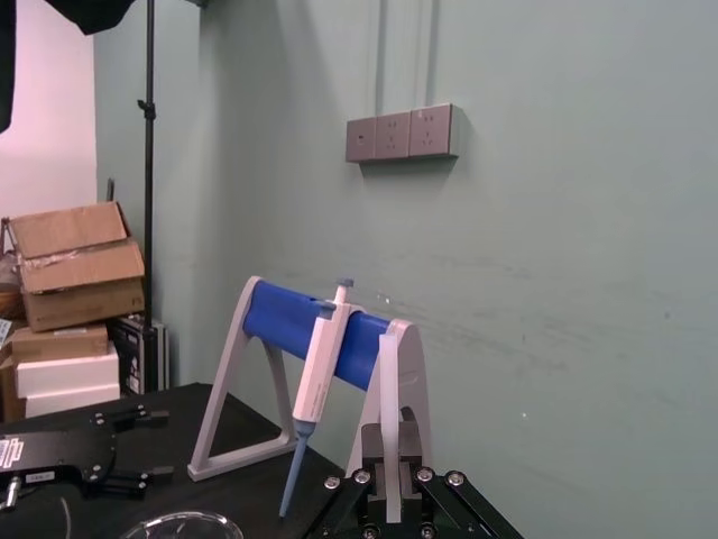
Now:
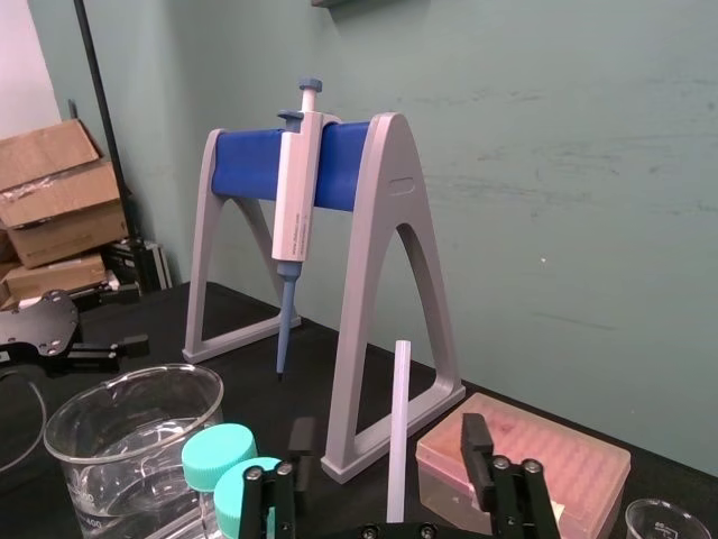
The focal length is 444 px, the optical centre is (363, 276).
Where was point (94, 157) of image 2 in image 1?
[123, 237]
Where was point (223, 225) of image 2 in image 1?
[232, 319]
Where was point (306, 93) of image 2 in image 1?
[340, 288]
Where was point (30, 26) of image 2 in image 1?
[91, 113]
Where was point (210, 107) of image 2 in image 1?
[240, 216]
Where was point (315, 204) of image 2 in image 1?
[334, 375]
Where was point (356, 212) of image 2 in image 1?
[369, 394]
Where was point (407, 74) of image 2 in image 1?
[420, 231]
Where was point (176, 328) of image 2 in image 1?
[182, 437]
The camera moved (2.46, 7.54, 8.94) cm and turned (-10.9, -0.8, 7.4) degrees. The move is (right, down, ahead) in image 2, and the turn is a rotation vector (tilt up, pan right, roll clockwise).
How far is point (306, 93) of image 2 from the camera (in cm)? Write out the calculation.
In image 1: (340, 288)
Lens distortion: small
With the camera's turn undone = (340, 288) rotated by (10.9, 0.8, -7.4) degrees = (342, 206)
Parallax in y = 206 - 93 = 113 px
Pixels from centre = 206 - 276 = -70 px
Depth = (focal length * move down - pixels from centre * move ahead) / parallax = (444 * 7.54 - (-70) * 8.94) / 113 = (3347.76 - (-625.8)) / 113 = 3973.56 / 113 = 35.2 cm
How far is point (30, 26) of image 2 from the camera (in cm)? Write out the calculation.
In image 1: (91, 113)
Lens distortion: small
With the camera's turn undone = (91, 113) rotated by (10.9, 0.8, -7.4) degrees = (51, 52)
Parallax in y = 52 - 26 = 26 px
Pixels from centre = 52 - 276 = -224 px
Depth = (focal length * move down - pixels from centre * move ahead) / parallax = (444 * 7.54 - (-224) * 8.94) / 26 = (3347.76 - (-2002.56)) / 26 = 5350.32 / 26 = 205.8 cm
